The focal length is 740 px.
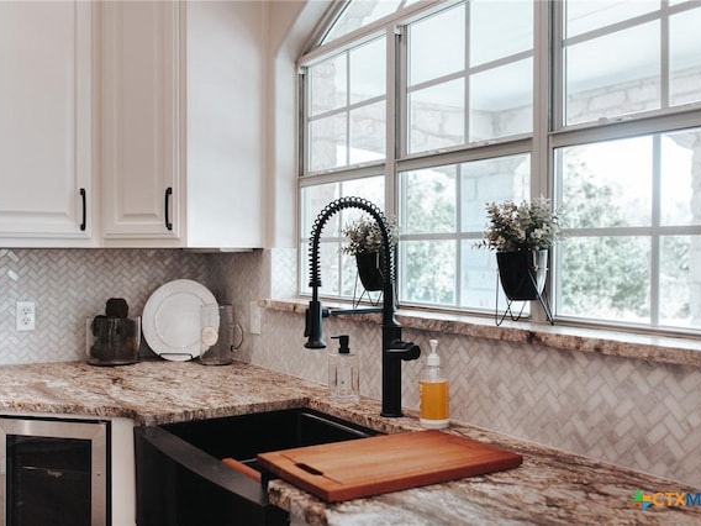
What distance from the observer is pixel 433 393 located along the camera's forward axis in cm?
186

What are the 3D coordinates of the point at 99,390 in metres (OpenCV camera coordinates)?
(-0.81, 0.41, 2.37)

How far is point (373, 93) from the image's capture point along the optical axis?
2.49m

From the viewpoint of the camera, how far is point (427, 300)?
2226 mm

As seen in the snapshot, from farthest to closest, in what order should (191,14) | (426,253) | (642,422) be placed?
1. (191,14)
2. (426,253)
3. (642,422)

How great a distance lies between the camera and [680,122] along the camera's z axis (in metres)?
1.56

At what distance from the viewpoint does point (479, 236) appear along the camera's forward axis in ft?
6.73

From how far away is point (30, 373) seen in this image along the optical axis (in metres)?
2.68

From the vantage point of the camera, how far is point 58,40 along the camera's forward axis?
8.72 feet

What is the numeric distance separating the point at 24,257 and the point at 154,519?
1.38 meters

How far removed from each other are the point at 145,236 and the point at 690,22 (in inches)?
74.3

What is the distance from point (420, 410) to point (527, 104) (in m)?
0.85

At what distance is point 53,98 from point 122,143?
28 centimetres

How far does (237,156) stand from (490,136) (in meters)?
1.11

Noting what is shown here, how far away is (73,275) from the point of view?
2.98 metres

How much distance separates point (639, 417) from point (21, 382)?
1.98 metres

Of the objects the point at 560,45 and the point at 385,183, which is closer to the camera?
the point at 560,45

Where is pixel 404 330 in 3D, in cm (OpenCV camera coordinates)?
(15, 19, 213)

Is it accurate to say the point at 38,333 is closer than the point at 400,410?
No

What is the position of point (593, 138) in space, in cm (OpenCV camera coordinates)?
(57, -29, 173)

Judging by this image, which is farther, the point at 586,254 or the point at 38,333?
the point at 38,333

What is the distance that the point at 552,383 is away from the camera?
1712 millimetres

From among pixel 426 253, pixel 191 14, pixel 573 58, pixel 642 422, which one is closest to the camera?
pixel 642 422
